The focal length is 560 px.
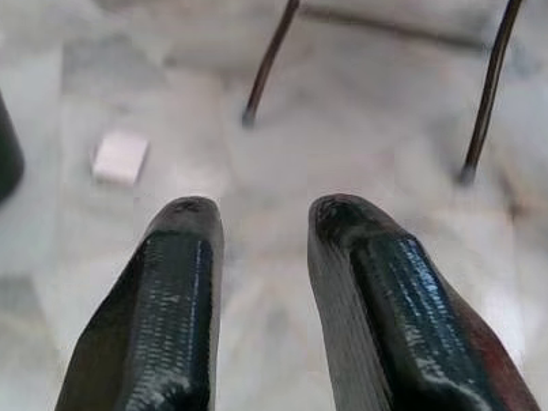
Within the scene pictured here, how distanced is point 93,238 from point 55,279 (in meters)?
0.092

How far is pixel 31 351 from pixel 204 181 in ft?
1.328

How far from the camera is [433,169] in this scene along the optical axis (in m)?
1.035

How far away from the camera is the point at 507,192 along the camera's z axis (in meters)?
1.011

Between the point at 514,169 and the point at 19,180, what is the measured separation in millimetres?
908

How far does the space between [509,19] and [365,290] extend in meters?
1.000

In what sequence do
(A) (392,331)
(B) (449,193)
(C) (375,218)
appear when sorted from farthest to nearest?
(B) (449,193)
(C) (375,218)
(A) (392,331)

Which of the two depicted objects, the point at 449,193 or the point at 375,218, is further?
the point at 449,193

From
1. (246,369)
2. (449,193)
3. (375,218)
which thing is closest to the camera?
(375,218)

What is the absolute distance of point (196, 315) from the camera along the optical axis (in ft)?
0.205

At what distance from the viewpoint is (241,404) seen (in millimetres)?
815

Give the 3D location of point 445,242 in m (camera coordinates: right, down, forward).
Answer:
(0.281, 0.060, 0.955)

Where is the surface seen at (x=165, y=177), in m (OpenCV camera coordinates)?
(-0.204, -0.052, 1.019)

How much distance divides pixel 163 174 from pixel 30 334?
35.7cm

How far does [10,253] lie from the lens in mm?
923

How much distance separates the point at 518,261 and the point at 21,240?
834 mm

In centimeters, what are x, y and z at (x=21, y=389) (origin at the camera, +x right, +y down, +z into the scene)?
(-37.5, 27.3, 80.7)

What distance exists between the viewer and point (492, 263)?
3.084 feet

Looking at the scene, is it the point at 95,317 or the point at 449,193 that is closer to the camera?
the point at 95,317

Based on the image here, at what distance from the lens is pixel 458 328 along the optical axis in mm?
64

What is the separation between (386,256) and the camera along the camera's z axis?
0.072m

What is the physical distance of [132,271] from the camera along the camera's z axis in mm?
69
